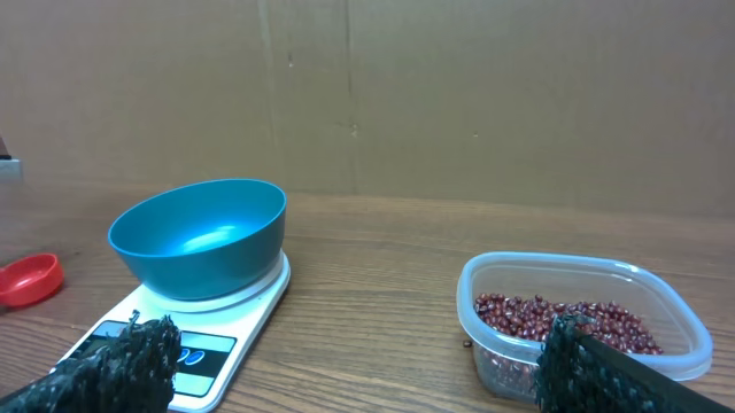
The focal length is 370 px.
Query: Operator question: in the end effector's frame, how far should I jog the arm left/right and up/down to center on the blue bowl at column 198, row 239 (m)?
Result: The alignment correction needed for the blue bowl at column 198, row 239 in gripper coordinates is 0.198 m left and 0.148 m down.
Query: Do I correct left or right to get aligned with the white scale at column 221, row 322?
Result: Easy: left.
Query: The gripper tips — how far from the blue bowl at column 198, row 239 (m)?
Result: 0.395 m from the fingertips.
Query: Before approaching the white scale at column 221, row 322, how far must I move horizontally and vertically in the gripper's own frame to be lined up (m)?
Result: Move the gripper 0.132 m left and 0.169 m down.
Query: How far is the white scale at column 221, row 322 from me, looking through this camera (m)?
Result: I'd say 0.340 m.
